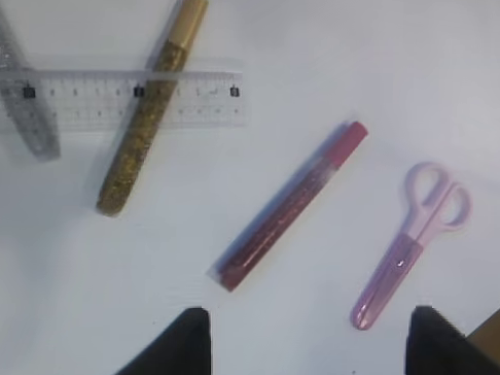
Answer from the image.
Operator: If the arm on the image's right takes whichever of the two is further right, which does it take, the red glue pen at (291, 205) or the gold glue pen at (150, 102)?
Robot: the red glue pen
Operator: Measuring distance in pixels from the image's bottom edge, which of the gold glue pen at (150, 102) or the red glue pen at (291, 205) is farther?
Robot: the gold glue pen
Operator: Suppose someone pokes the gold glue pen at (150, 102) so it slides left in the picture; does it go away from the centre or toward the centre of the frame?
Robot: away from the centre
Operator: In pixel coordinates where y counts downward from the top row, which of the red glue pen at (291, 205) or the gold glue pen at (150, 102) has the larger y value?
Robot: the red glue pen
